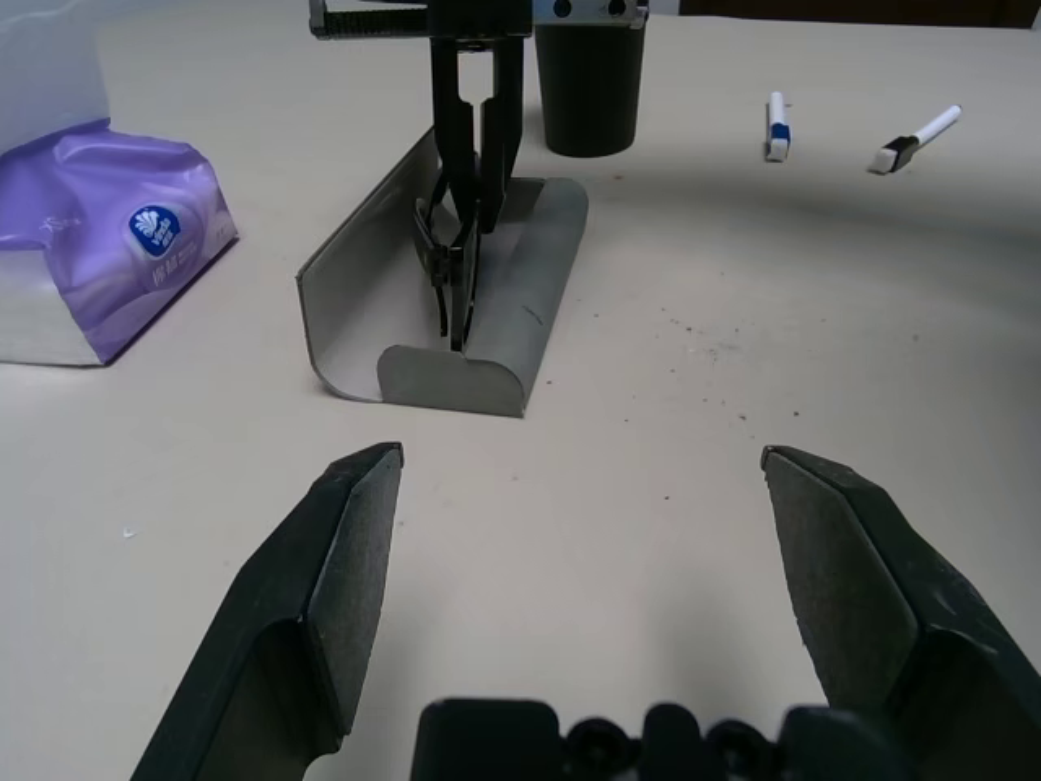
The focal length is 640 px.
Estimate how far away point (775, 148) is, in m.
0.375
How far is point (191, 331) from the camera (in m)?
0.288
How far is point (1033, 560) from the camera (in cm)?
16.9
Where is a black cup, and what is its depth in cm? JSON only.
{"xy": [589, 90], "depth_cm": 37.5}
